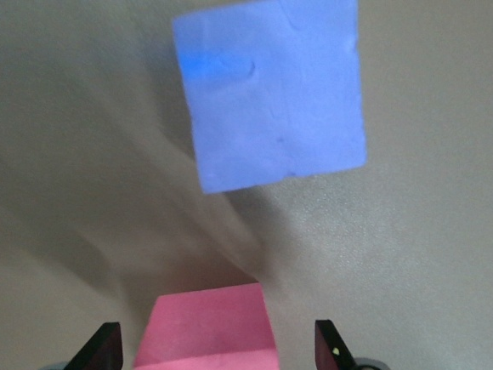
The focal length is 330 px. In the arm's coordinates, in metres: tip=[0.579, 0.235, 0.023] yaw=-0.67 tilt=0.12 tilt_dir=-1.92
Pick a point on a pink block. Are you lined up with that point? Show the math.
Pink block: at (210, 348)
Spot straight below the gripper: (219, 325)
Gap right in the picture ≈ -0.004 m
Gap up in the picture ≈ 0.006 m (measured parallel to the ground, though from here the point appears below the landing spot)
Picture right, in the arm's axes = (cos(yaw), sin(yaw)) = (cos(-0.67), sin(-0.67)) = (0.784, -0.621)
Picture up, in the arm's axes = (-sin(yaw), cos(yaw)) = (0.621, 0.784)
Move = gap right × picture right + gap up × picture up = -0.004 × (0.784, -0.621) + 0.006 × (0.621, 0.784) = (0.001, 0.007) m
Goal = tip + move = (0.579, 0.235) + (0.001, 0.007) = (0.580, 0.242) m
Distance to move = √(0.001² + 0.007²) = 0.007 m
Lined up (within 0.02 m)? 0.007 < 0.02, so yes
